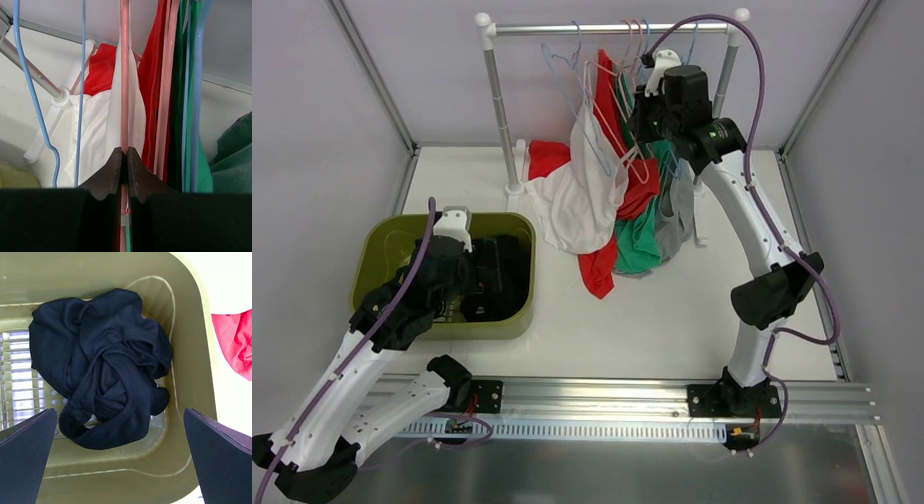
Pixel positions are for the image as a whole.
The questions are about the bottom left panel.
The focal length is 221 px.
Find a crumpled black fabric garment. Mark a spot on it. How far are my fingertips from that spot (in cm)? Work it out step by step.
Where the fingertips would meet: at (119, 412), depth ~ 14.9 cm
Crumpled black fabric garment: at (100, 367), depth ~ 28.6 cm
Ahead = object depth - fingertip depth = 28.6 - 14.9 = 13.7 cm
Right of the fingertips ~ -2.6 cm
Down from the fingertips ~ -4.3 cm
Total distance = sqrt(ahead**2 + right**2 + down**2) = sqrt(13.7**2 + (-2.6)**2 + (-4.3)**2) = 14.6 cm
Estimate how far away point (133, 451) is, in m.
0.352
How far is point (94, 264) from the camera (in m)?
0.250
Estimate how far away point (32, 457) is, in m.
0.111
